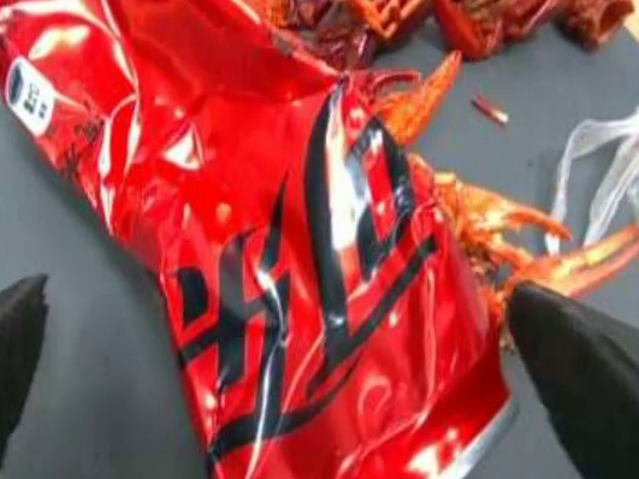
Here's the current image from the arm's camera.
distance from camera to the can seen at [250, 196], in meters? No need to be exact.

0.11 meters

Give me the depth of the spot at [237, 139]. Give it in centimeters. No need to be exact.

12 centimeters

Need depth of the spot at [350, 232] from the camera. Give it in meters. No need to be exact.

0.11 meters

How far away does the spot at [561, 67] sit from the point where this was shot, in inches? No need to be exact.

12 inches

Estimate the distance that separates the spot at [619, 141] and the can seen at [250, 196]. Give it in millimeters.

203 millimeters

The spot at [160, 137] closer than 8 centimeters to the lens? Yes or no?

no

